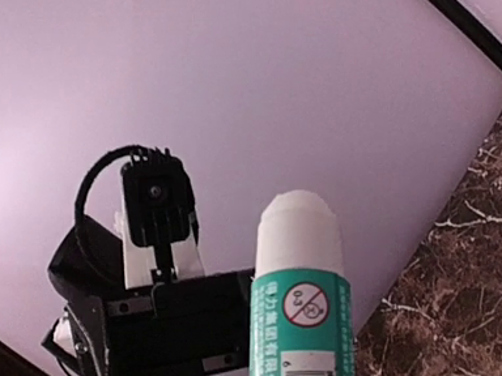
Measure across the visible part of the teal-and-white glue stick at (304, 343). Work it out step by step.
Physical span ≈ 2.1 cm
Edges: (251, 343), (352, 343)
Apparent span = 352 - 251 = 101 px
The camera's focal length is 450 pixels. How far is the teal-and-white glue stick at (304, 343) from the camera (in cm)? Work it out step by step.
Distance = focal length * physical span / apparent span = 450 * 2.1 / 101 = 9.4 cm
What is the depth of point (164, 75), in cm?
69.4
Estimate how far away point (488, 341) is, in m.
0.48
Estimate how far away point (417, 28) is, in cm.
79.7
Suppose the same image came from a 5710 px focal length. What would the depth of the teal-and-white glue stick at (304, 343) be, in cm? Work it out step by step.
Distance = focal length * physical span / apparent span = 5710 * 2.1 / 101 = 118.7 cm
